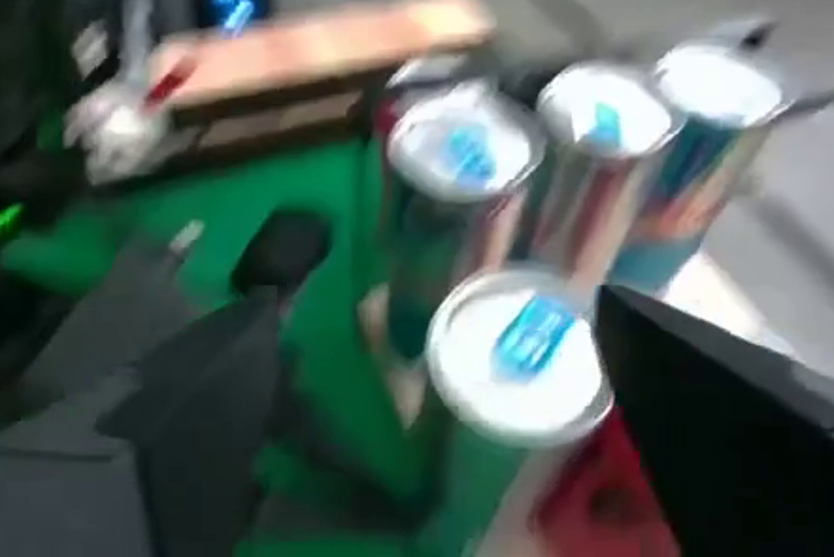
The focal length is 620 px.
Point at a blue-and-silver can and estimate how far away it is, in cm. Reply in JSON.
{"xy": [467, 142], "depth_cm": 21.8}
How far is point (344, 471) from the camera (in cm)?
21.6
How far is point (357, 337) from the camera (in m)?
0.36
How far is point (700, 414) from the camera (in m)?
0.08
